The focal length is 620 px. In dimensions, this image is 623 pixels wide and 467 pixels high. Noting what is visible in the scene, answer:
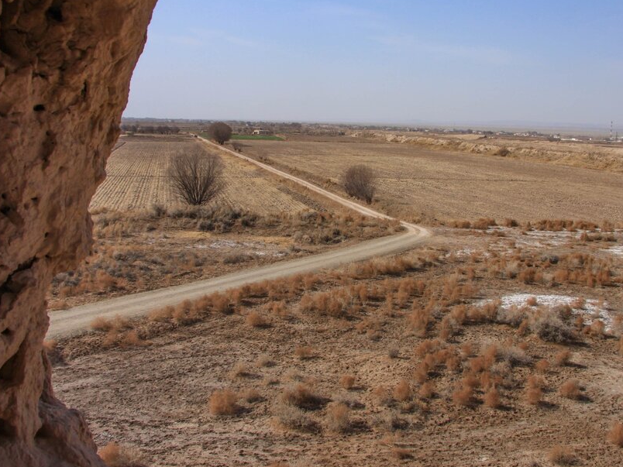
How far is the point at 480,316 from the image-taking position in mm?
19190

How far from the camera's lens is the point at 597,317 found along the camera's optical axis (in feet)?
62.9

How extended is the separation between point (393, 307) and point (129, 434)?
35.2ft

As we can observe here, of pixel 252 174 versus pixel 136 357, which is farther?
pixel 252 174

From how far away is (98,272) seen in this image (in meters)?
23.6

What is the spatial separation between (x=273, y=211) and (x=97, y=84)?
38.9 m

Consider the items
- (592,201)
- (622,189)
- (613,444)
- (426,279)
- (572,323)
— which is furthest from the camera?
(622,189)

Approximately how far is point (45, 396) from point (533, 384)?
35.7ft

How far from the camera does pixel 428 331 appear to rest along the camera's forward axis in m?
18.0

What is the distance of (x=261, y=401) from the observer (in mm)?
13499

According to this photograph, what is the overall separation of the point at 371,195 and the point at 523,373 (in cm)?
3595

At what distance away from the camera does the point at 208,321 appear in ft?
62.6

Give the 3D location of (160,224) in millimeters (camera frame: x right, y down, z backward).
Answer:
(-8664, -561, -36316)

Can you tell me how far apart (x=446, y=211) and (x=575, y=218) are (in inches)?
370

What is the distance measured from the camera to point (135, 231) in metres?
34.0

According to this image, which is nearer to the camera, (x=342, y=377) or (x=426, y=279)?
(x=342, y=377)

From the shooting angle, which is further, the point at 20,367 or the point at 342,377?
the point at 342,377

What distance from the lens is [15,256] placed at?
504cm

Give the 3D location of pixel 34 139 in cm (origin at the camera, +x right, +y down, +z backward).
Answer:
(-219, -75, -504)

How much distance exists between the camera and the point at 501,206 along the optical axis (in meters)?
50.5

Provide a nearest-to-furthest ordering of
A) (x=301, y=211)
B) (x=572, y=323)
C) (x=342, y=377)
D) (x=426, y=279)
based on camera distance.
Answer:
1. (x=342, y=377)
2. (x=572, y=323)
3. (x=426, y=279)
4. (x=301, y=211)

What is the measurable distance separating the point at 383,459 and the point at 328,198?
40.1 metres

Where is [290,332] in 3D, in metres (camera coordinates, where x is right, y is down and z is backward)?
(-0.57, 2.85, -18.14)
